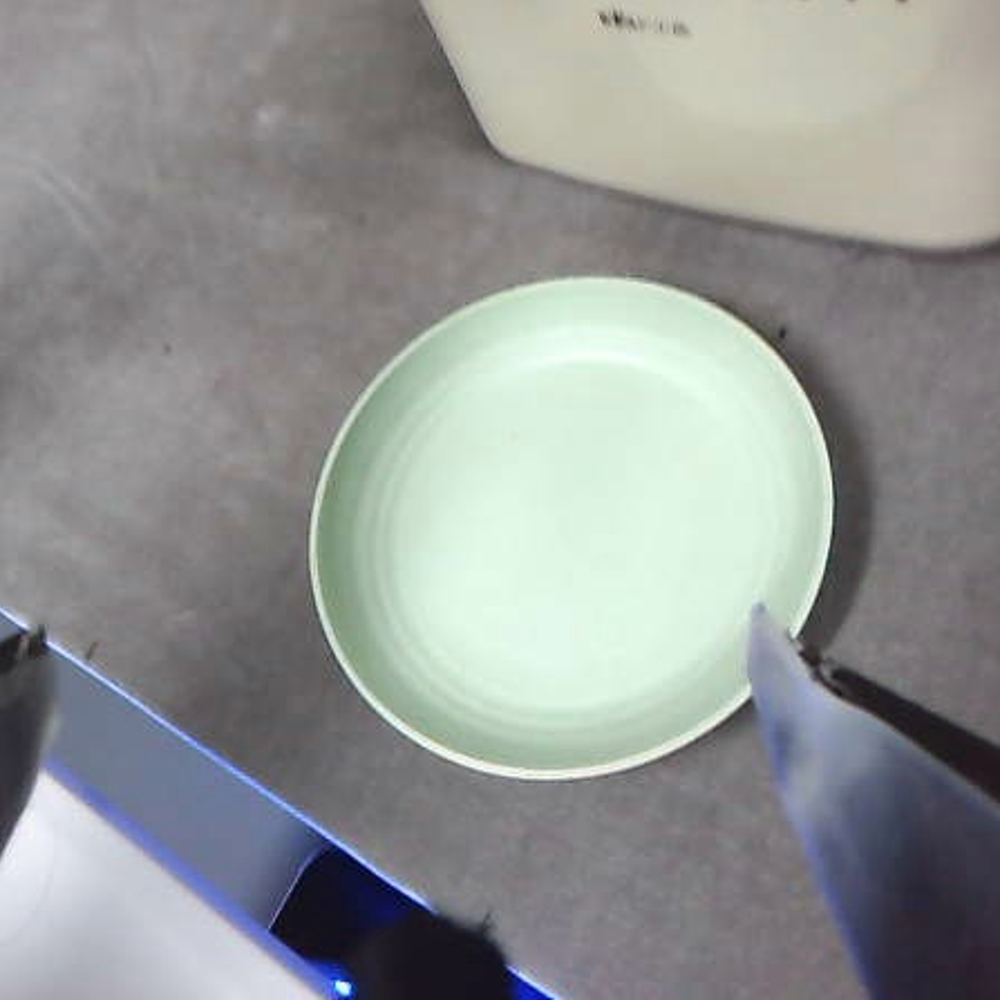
robot gripper, reach the toaster: which vertical image direction?
Answer: Up
If the toaster is your reference, is the plate located at (x=576, y=520) up or down in this image?
Answer: Down
Getting the toaster to the plate located at (x=576, y=520) means moving it which way on screen, right or left?
Answer: Left
